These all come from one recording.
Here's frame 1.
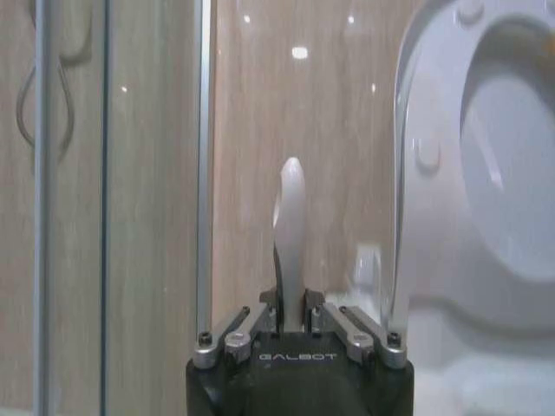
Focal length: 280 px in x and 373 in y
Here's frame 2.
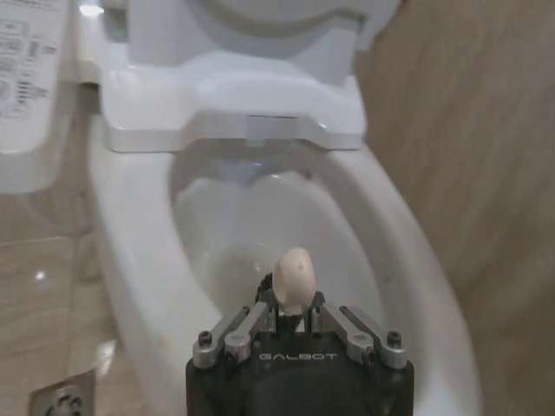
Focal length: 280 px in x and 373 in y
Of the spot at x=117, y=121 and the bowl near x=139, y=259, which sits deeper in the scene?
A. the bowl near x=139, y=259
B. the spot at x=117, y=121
B
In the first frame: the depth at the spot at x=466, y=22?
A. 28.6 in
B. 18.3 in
B
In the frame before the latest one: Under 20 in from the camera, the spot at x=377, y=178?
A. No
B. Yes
A
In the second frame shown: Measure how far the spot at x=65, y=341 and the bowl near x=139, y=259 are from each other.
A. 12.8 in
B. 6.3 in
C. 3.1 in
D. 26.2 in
A
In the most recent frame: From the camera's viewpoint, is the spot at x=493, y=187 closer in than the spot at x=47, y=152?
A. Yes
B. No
B
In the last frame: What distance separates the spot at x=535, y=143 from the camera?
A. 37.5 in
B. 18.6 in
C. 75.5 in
B
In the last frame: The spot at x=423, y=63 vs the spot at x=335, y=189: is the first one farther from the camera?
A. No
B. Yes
B
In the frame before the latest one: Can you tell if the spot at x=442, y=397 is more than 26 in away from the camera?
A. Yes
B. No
B
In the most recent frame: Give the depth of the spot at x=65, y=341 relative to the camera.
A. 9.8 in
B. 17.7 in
B
